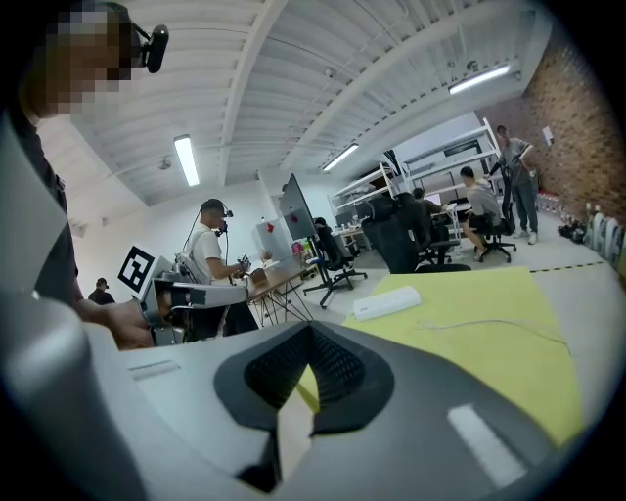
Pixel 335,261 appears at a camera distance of 2.204 m.
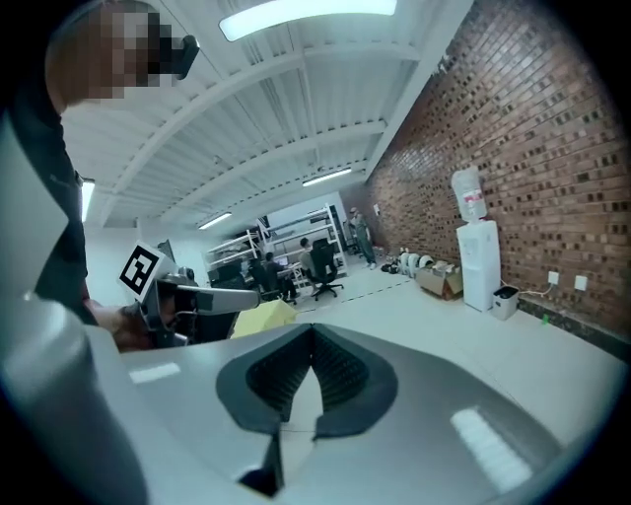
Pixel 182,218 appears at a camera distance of 3.385 m.
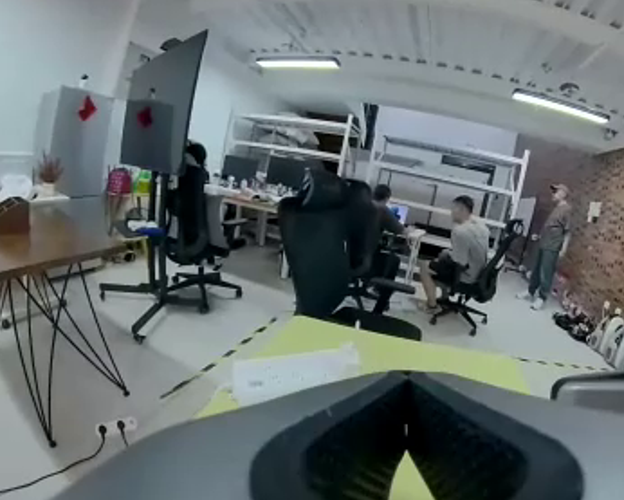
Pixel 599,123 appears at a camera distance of 2.125 m.
